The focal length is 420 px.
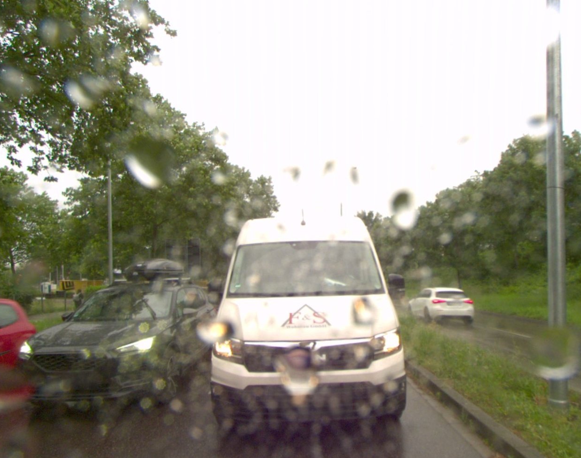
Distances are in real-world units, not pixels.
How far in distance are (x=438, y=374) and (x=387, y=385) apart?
2.90 meters

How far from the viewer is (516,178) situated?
23117 mm

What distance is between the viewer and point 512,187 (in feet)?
76.5

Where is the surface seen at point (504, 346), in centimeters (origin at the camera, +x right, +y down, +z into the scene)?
(574, 313, 1076)

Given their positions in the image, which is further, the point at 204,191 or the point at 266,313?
the point at 204,191

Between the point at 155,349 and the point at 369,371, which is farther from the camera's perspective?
the point at 155,349

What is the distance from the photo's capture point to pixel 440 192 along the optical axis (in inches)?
1593

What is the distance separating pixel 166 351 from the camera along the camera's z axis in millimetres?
5626

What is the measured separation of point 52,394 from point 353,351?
11.4 feet

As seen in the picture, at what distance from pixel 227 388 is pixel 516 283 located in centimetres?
3996

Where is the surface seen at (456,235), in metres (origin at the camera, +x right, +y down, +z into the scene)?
(14.38, 0.61, 36.18)

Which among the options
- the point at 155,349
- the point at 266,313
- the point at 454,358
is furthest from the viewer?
the point at 454,358

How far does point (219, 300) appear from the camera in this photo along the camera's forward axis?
15.4ft

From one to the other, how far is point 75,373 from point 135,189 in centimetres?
1951

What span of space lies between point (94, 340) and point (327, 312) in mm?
3144

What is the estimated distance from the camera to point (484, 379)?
5.40m

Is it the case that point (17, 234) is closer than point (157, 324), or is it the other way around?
point (157, 324)

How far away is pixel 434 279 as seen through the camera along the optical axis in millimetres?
61830

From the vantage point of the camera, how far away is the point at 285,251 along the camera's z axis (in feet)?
17.4

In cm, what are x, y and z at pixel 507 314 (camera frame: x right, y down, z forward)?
(1094, 430, 2041)

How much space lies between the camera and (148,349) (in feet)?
17.3

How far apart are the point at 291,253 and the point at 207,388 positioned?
1.98 metres

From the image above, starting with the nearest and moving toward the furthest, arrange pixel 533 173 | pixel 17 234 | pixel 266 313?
pixel 266 313 → pixel 17 234 → pixel 533 173
